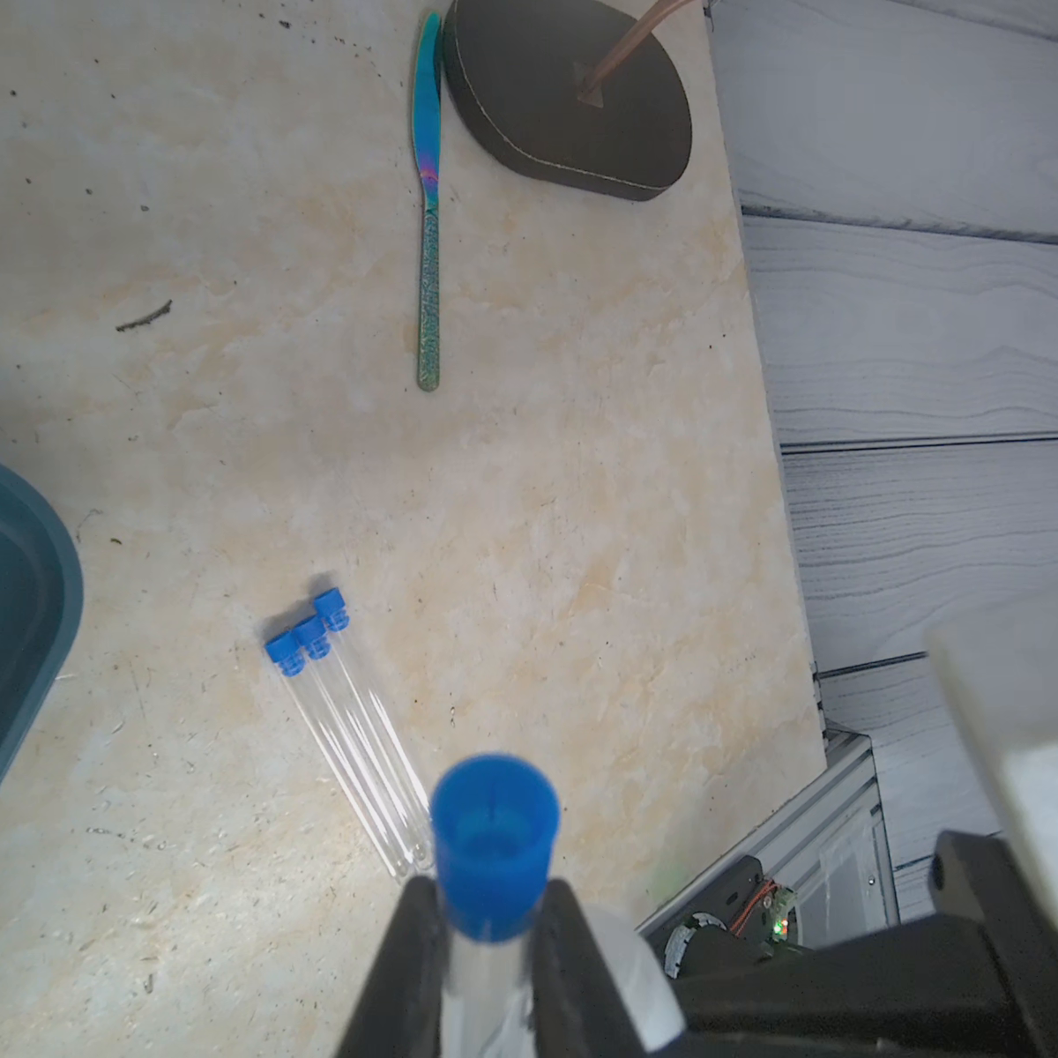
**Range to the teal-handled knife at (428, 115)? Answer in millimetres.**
The camera is separated from the teal-handled knife at (428, 115) by 372 millimetres.

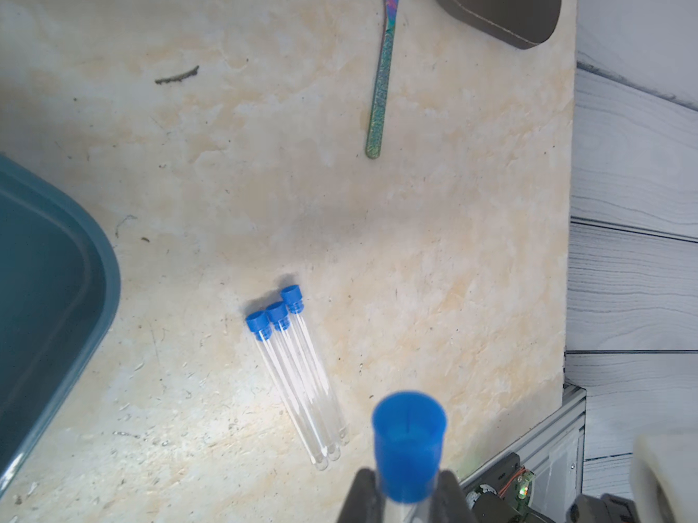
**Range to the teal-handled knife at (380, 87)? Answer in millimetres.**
The camera is separated from the teal-handled knife at (380, 87) by 322 millimetres.

